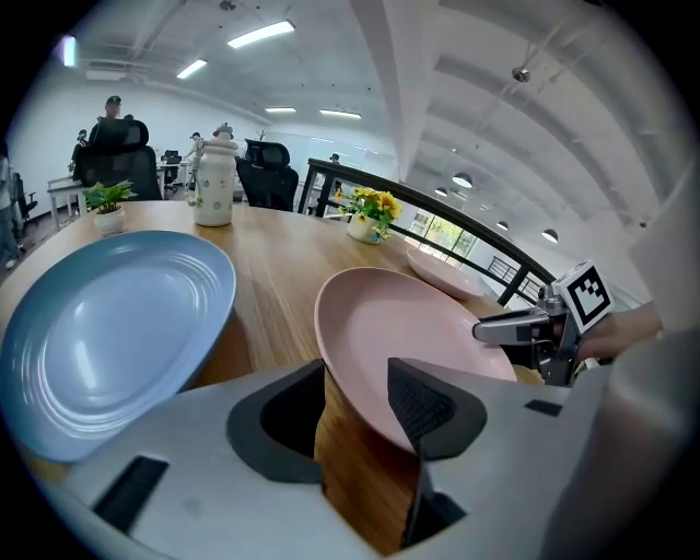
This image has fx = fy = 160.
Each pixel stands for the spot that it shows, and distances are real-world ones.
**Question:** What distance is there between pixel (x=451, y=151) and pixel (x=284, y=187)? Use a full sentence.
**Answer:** Between pixel (x=451, y=151) and pixel (x=284, y=187), the distance is 5.010 metres.

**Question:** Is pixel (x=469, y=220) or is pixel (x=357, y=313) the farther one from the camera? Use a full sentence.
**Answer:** Looking at pixel (x=469, y=220) and pixel (x=357, y=313), the one further back is pixel (x=469, y=220).

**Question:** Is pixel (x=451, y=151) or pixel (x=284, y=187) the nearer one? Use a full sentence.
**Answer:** Between pixel (x=451, y=151) and pixel (x=284, y=187), the one closer to the camera is pixel (x=284, y=187).

